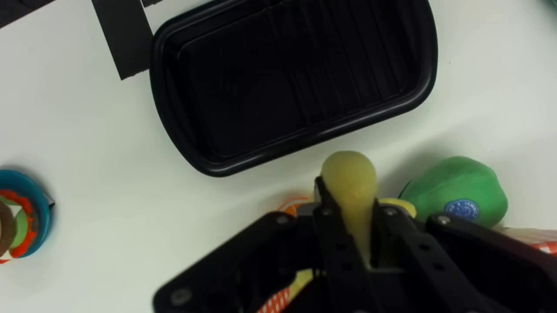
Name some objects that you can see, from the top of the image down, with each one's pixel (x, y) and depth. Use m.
1. black tape strip: [125, 26], 0.329 m
2. black plastic tray: [237, 85], 0.317 m
3. blue bowl: [16, 181], 0.340 m
4. green plush toy: [466, 188], 0.247 m

